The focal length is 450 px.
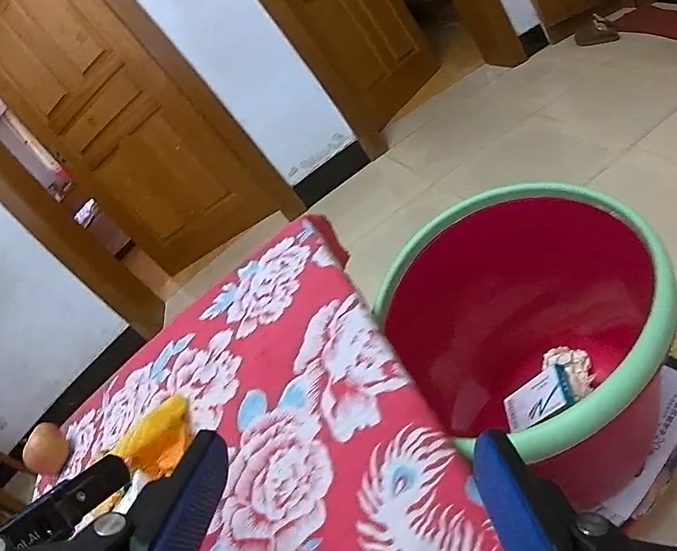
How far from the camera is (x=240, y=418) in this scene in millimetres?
334

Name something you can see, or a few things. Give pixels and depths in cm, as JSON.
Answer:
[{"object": "bin", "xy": [521, 326], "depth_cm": 46.2}, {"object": "carton", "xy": [541, 400], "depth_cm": 43.7}]

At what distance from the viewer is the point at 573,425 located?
20.0 centimetres

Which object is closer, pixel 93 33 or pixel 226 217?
pixel 93 33

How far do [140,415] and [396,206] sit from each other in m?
1.26

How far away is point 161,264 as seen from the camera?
7.654 feet

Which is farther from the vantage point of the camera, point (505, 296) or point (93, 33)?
point (93, 33)

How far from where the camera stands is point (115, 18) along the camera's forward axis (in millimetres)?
1501

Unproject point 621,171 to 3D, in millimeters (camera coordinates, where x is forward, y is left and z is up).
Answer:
(1041, -786, 313)

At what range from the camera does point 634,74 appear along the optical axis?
1.33 m

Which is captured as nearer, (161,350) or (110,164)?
(161,350)

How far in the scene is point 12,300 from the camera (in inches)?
66.00

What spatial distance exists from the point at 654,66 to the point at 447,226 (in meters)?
1.67

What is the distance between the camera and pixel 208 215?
2.14 metres

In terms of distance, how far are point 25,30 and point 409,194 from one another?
1943mm

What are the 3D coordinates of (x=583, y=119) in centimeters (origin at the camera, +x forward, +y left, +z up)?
(130.3, -83.6, 56.2)

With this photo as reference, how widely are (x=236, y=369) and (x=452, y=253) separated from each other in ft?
0.74

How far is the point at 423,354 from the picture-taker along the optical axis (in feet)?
1.37
